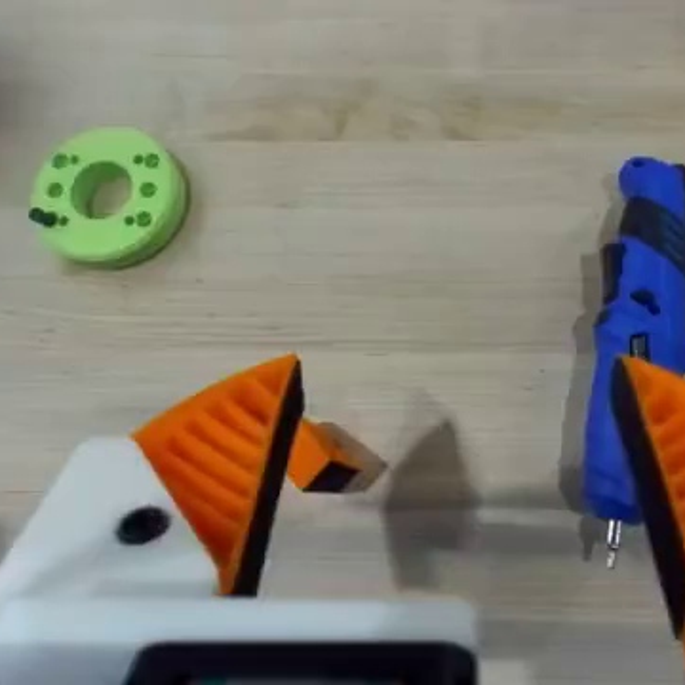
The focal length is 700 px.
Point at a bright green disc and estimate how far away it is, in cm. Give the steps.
Position in the image: (111, 240)
Edge pixels: (57, 251), (161, 147)
Size in pixels = √((161 - 57)² + (251 - 147)²) = 147 px
Real size ≈ 8.6 cm
Distance from the camera = focal length × real size / size in pixels = 700 × 8.6 / 147 = 41.0 cm
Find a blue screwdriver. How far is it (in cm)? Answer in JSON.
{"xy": [653, 255], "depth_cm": 37.6}
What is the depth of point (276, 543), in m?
0.385
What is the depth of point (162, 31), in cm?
46.5
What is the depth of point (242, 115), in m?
0.448
